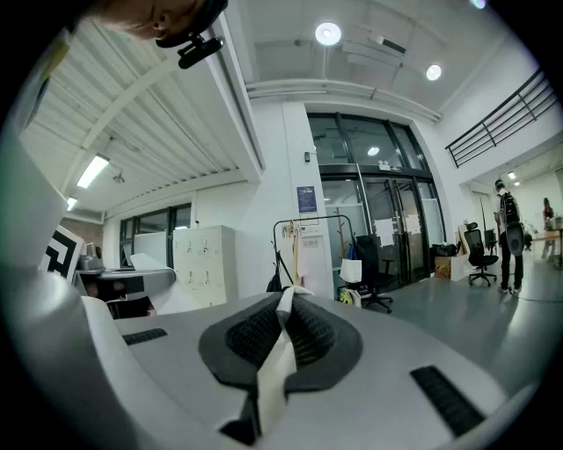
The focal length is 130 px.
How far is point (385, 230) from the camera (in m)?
2.444
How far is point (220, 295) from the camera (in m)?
1.627
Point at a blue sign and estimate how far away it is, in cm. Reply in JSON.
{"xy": [306, 199], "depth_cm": 220.3}
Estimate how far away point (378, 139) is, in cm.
287.8
